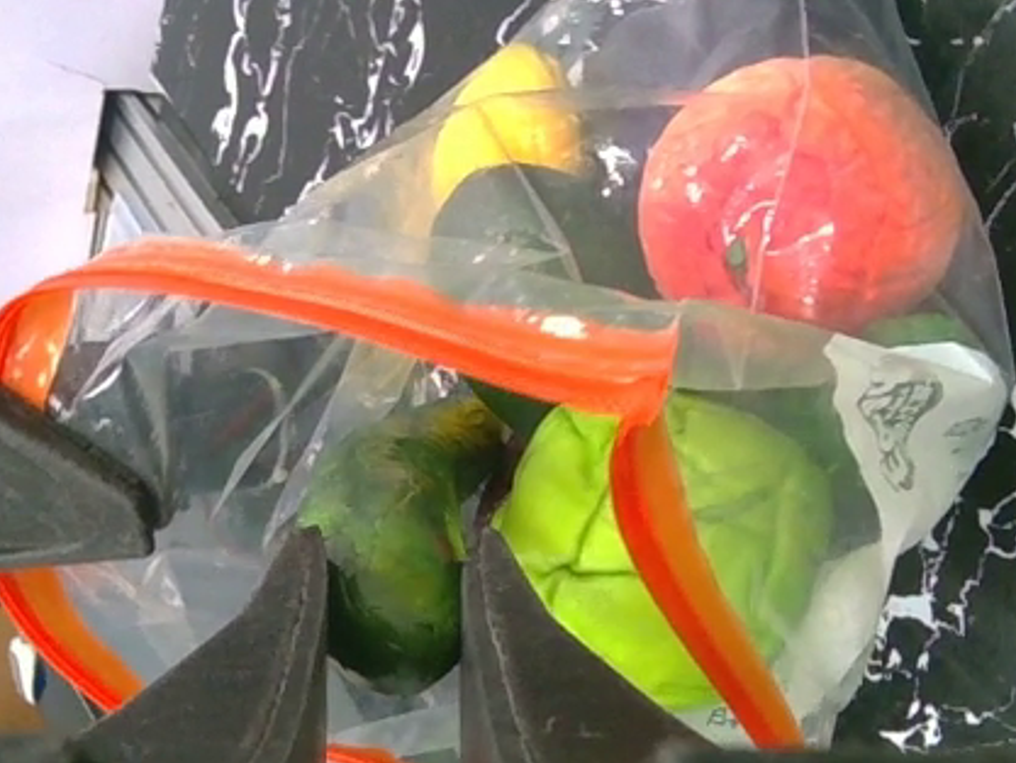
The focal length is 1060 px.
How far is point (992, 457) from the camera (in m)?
0.269
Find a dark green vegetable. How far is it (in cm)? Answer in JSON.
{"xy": [393, 520], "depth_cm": 14.0}
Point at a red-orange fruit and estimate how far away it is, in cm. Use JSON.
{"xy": [807, 179], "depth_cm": 20.5}
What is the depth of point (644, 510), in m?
0.135
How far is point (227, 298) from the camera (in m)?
0.142
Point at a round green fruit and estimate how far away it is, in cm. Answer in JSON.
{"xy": [746, 520], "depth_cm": 16.0}
